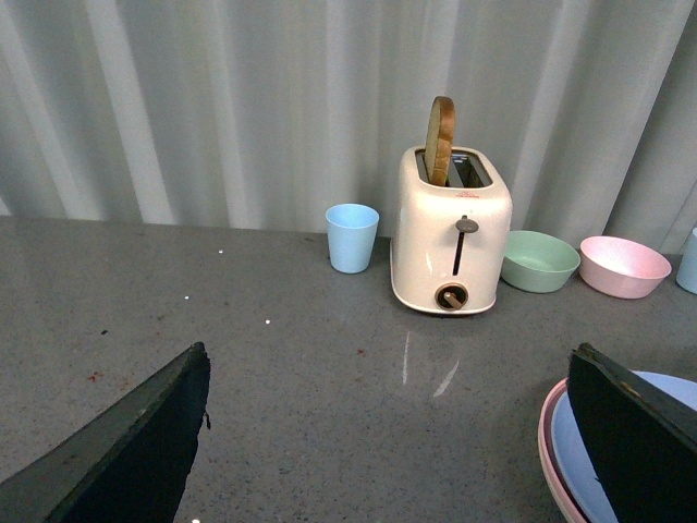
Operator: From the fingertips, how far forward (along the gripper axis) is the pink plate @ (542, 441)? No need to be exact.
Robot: 155 mm
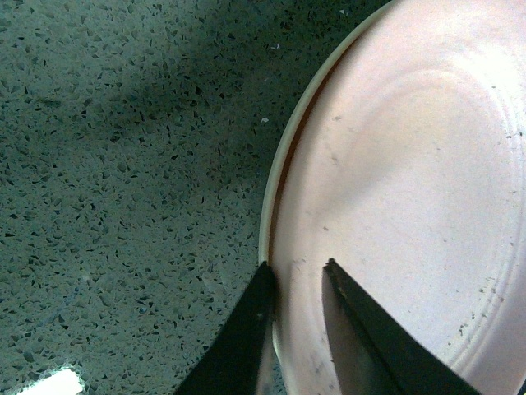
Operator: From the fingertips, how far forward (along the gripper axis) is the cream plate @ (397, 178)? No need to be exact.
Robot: 48 mm
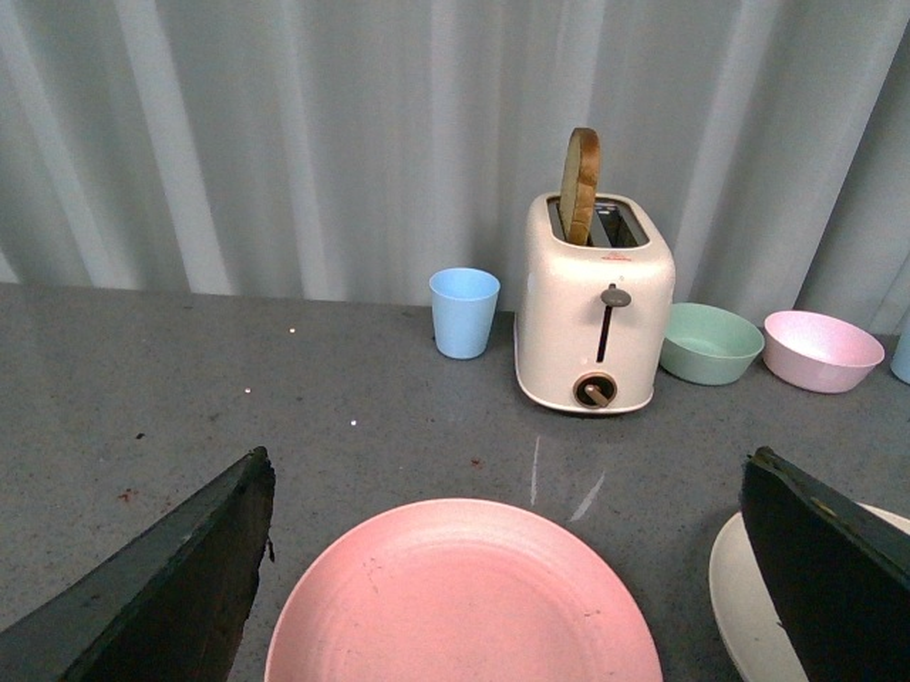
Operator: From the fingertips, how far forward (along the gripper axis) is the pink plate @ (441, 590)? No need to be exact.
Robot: 179 mm
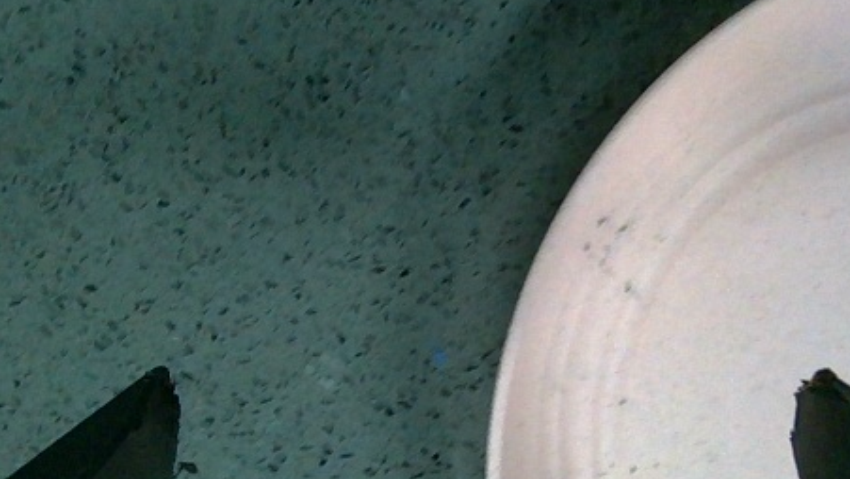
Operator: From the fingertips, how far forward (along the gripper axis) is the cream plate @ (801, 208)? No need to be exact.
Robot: 77 mm
